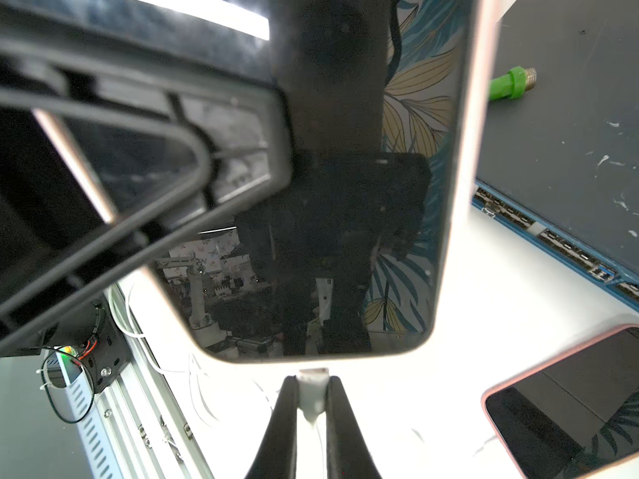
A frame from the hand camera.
Prompt: If I'm looking through this camera, how far away is the point at (18,454) in inches? Digits only.
Response: 15.5

Prompt: How far away from the viewer does the point at (560,345) sit in inches? Digits only.
Response: 10.2

Prompt: Is distance camera to the point at (536,214) smaller than 6.6 inches?
Response: No

Prompt: Along the viewing direction, how far away is the point at (100,450) in inches? Digits only.
Response: 14.2

Prompt: distance camera the point at (466,461)
[inches] Digits only.
Response: 10.0

Prompt: What's the depth of the point at (380,410) in this frame in inches? Digits only.
Response: 11.2

